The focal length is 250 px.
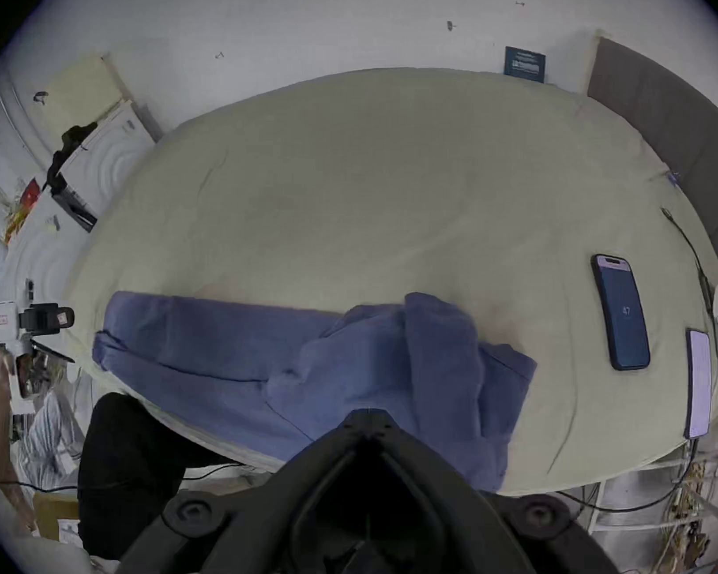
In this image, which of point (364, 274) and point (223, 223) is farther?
point (223, 223)

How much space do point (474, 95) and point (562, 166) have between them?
34.1 cm

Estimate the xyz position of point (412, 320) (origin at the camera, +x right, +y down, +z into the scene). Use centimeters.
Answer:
(4.1, 2.6, 19.0)

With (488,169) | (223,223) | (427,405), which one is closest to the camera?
(427,405)

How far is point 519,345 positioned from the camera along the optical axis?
0.676 feet

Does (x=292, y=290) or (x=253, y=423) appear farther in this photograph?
(x=292, y=290)

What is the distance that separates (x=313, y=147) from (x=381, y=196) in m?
0.21

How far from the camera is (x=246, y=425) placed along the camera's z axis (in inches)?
8.22

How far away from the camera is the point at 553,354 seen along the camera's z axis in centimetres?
19.4

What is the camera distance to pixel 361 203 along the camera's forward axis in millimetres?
330

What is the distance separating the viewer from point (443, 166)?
1.115 ft

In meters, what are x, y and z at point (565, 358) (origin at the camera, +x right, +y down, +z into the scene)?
(0.207, 0.069, 0.188)

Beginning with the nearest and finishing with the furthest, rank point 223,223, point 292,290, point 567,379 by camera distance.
point 567,379 → point 292,290 → point 223,223

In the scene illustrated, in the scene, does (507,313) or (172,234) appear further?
(172,234)

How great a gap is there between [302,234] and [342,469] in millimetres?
298

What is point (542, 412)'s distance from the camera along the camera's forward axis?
0.566 ft

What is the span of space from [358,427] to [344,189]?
13.02 inches

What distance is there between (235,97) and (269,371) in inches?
52.66

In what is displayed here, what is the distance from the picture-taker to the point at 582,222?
0.25 metres

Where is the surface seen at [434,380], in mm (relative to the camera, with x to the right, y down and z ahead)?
(51, 64, 159)

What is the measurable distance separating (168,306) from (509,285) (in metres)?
0.42

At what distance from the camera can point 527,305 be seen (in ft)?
0.73

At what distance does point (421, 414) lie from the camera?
0.15 metres
